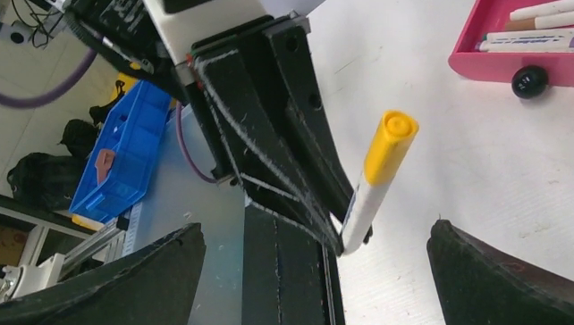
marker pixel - column 376, row 185
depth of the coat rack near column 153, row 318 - No coat rack in view
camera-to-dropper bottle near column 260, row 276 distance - Can't see any dropper bottle
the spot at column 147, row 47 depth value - 26.4 centimetres
